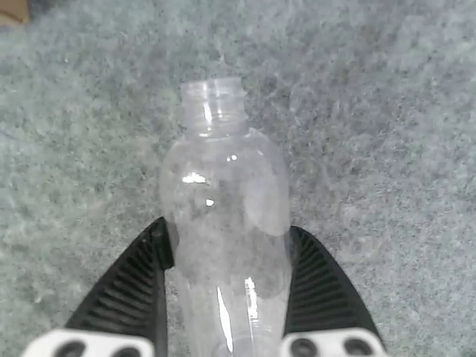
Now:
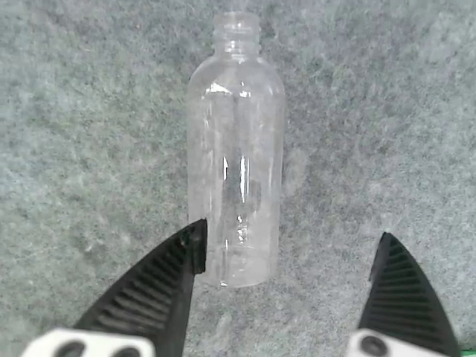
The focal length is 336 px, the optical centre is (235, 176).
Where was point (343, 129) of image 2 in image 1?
[308, 151]
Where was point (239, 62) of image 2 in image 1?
moved
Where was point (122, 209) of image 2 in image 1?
[71, 255]
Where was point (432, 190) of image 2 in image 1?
[415, 209]
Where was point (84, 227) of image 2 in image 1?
[32, 278]
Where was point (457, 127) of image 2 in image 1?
[438, 139]
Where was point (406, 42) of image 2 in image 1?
[371, 52]
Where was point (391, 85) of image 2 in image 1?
[358, 99]
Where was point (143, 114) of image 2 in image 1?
[83, 155]
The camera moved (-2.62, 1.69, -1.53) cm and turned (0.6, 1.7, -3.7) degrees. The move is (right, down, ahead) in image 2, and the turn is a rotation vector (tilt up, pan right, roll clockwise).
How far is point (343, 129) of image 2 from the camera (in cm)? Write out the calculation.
Match in image 1: (308, 151)
Lens distortion: small
Corrected for the turn = (308, 151) rotated by (-0.6, -1.7, 3.7) degrees = (299, 159)
Parallax in x = 299 - 343 = -44 px
Pixels from centre = 299 - 235 = 64 px
Depth = (focal length * move right - pixels from centre * move ahead) / parallax = (336 * (-2.62) - 64 * (-1.53)) / (-44) = (-880.32 - (-97.92)) / (-44) = -782.4 / (-44) = 17.8 cm
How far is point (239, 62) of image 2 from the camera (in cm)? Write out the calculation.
Match in image 1: it moved, so can't triangulate
Estimated depth ~ 16.0 cm
